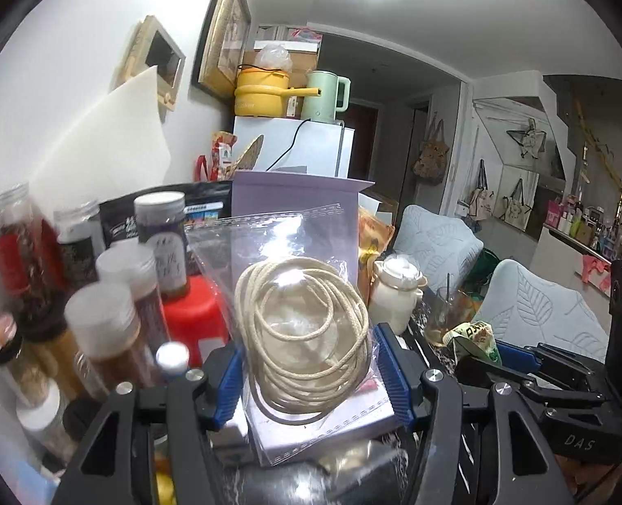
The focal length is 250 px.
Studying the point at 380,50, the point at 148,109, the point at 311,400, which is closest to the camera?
the point at 311,400

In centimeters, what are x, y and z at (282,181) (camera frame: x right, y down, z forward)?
(-4.5, -11.1, 38.1)

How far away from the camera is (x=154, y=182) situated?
434 mm

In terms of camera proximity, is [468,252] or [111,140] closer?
[111,140]

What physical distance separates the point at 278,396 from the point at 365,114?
13.580 feet

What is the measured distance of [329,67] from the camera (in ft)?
7.24

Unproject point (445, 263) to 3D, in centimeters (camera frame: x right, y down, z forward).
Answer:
(42.4, 3.3, 71.1)

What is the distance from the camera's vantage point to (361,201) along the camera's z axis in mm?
951

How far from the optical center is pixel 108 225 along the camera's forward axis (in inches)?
9.84

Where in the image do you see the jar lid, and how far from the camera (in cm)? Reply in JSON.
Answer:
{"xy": [192, 315], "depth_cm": 25.4}

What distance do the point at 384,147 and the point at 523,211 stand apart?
7.261 feet

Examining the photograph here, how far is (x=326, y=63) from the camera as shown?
6.787ft

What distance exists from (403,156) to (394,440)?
3354mm

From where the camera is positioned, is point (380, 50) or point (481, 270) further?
point (481, 270)

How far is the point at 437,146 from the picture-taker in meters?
1.97

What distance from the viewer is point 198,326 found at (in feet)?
0.84

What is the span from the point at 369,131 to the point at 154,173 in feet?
12.52

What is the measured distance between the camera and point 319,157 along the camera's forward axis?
1011 mm
